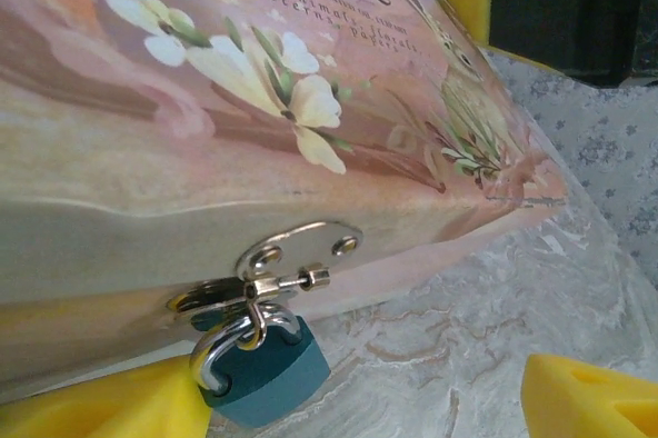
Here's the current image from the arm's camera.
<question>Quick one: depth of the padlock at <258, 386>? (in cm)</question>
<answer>Estimated at 8.1 cm.</answer>
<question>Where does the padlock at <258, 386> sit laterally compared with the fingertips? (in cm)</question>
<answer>Looks like 2.0 cm left.</answer>
